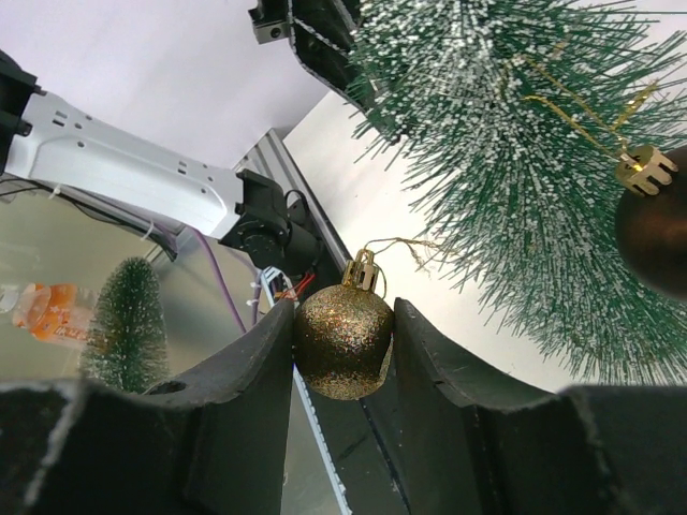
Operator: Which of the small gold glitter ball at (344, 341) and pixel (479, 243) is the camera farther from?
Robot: Pixel (479, 243).
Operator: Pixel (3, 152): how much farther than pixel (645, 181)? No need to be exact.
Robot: About 20 centimetres.
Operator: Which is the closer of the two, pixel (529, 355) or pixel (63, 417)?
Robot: Pixel (63, 417).
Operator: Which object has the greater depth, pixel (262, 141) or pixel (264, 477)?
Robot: Pixel (262, 141).
